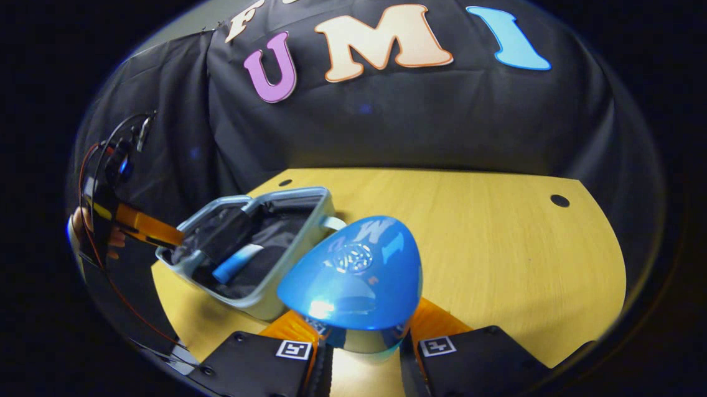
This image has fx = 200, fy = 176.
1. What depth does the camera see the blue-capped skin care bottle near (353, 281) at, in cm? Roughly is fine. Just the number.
6
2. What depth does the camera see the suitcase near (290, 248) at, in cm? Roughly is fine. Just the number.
27
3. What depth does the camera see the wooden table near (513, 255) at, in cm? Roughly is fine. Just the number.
23
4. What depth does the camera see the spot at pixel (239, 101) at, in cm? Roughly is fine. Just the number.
71
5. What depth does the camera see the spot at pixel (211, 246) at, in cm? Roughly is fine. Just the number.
33
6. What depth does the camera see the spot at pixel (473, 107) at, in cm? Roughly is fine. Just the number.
39
